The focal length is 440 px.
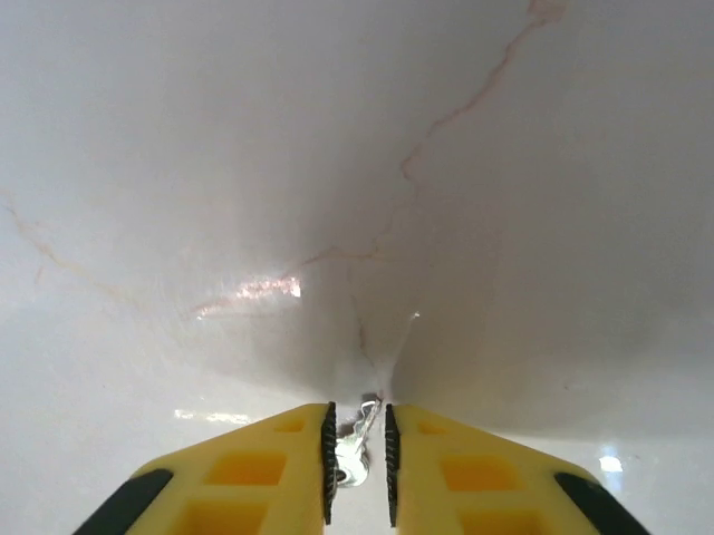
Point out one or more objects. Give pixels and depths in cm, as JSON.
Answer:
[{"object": "small silvery key", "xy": [355, 455], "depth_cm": 10.7}]

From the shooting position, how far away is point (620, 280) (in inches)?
2.87

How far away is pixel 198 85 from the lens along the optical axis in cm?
7.2

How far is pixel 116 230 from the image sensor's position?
90 millimetres

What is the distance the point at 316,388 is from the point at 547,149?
6.8 centimetres

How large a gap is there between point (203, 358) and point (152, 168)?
0.045 meters

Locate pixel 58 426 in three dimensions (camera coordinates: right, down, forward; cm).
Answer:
(-8.9, 4.8, 13.0)

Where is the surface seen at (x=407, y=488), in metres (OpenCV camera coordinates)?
(0.007, 0.031, 0.062)

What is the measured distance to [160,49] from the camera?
0.232ft

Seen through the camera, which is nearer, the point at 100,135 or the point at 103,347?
the point at 100,135

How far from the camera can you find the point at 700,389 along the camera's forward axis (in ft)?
0.261

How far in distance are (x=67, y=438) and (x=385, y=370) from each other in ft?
0.349

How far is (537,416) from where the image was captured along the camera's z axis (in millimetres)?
90

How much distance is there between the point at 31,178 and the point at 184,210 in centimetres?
3.4

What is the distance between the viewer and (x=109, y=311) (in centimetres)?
10.2

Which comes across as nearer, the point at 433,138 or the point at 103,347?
the point at 433,138

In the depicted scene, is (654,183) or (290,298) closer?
(654,183)

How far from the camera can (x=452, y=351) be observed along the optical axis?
3.43 inches
